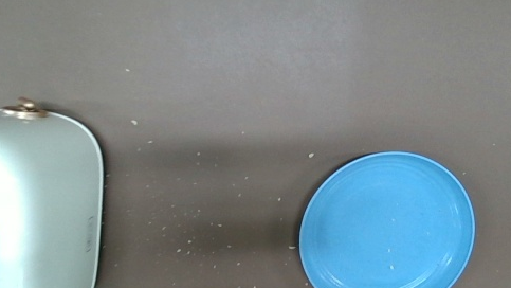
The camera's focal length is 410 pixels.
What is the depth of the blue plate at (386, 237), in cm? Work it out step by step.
Actual span: about 20.1 cm
Edges: (299, 235), (474, 235)
Span in the image = 474 - 299 = 175 px
Depth = focal length * actual span / span in the image = 410 * 20.1 / 175 = 47.1 cm
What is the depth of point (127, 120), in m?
0.446
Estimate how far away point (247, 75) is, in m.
0.439
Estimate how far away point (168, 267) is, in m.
0.489
